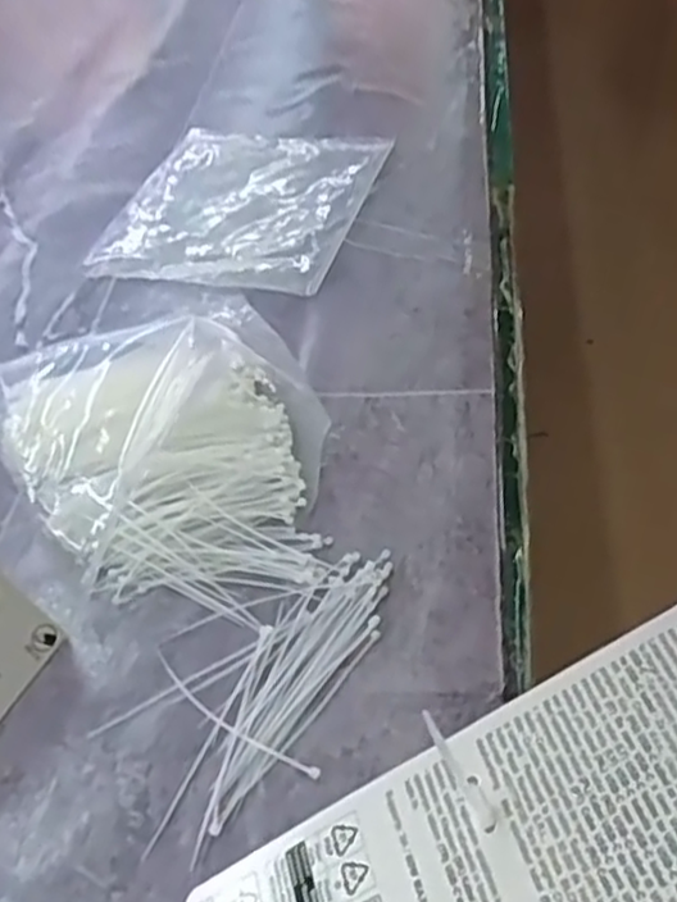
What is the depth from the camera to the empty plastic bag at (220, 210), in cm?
71.8
